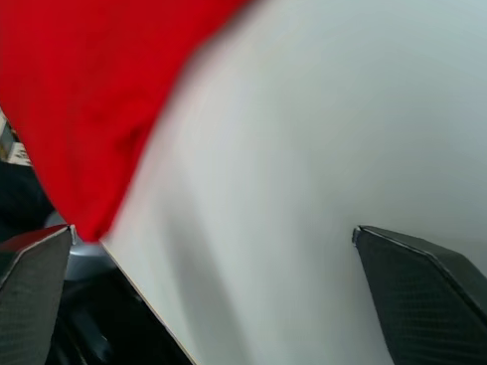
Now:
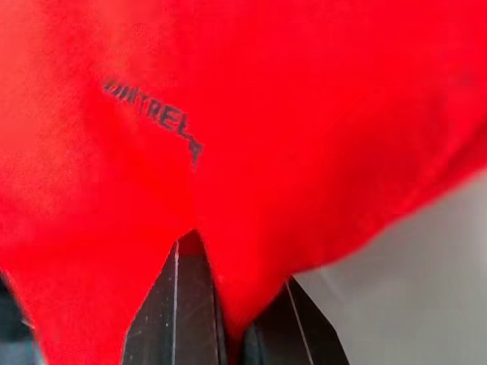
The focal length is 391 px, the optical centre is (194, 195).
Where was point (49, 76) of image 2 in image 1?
out of view
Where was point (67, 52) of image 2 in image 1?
out of view
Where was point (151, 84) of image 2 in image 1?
out of view
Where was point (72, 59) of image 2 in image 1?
out of view
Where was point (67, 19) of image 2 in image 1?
out of view
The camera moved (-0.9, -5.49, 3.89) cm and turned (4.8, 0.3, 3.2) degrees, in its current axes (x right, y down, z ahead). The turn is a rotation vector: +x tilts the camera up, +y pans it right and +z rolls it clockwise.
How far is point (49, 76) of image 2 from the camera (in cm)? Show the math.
In image 1: out of view, so can't triangulate
Depth by eye ≈ 13.1 cm
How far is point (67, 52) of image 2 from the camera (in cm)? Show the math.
In image 1: out of view, so can't triangulate
Depth by eye ≈ 12.7 cm
